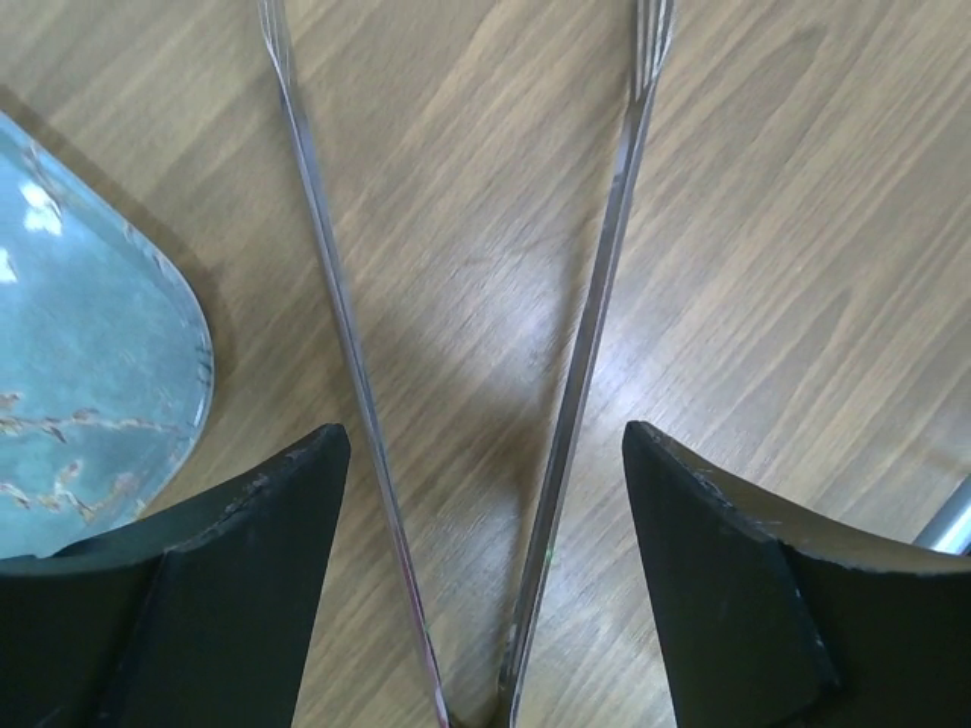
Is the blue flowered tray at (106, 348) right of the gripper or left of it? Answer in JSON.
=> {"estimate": "left"}
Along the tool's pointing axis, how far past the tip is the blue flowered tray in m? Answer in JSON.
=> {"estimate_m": 0.038}
